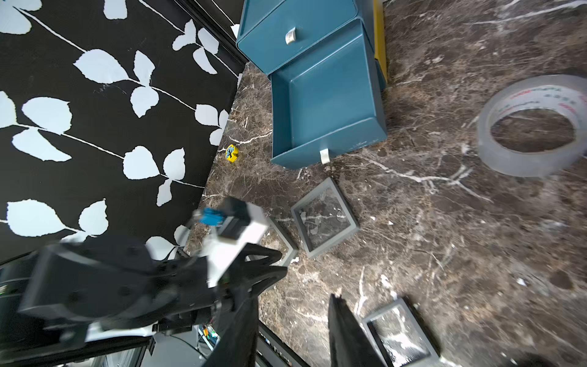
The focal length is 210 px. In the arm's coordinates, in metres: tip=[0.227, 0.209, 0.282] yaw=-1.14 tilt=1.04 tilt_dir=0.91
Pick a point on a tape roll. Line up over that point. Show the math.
Tape roll: at (526, 164)
Where the gripper would land: (409, 291)
Error right in the picture ≈ 0.149 m
Error up in the picture ≈ 0.125 m
Picture right, in the arm's axes = (cos(yaw), sin(yaw)) = (cos(-1.14), sin(-1.14)) = (0.418, -0.909)
Picture up, in the arm's axes = (-sin(yaw), cos(yaw)) = (0.909, 0.418)
Move = error right × picture right + error up × picture up = 0.149 × (0.418, -0.909) + 0.125 × (0.909, 0.418) = (0.176, -0.083) m
Target = tip + move = (0.227, 0.209) + (0.176, -0.083) = (0.403, 0.126) m
Length of the move = √(0.176² + (-0.083)²) = 0.195 m
Lined up already (within 0.02 m)? 0.195 ≥ 0.02, so no
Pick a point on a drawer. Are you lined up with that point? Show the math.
Drawer: at (316, 17)
Where the gripper would land: (409, 291)
Error right in the picture ≈ -0.020 m
Error up in the picture ≈ 0.336 m
Picture right, in the arm's axes = (cos(yaw), sin(yaw)) = (cos(-1.14), sin(-1.14)) = (0.418, -0.909)
Picture up, in the arm's axes = (-sin(yaw), cos(yaw)) = (0.909, 0.418)
Move = error right × picture right + error up × picture up = -0.020 × (0.418, -0.909) + 0.336 × (0.909, 0.418) = (0.297, 0.159) m
Target = tip + move = (0.227, 0.209) + (0.297, 0.159) = (0.524, 0.368) m
Length of the move = √(0.297² + 0.159²) = 0.337 m
Lined up (within 0.02 m)? 0.337 ≥ 0.02, so no
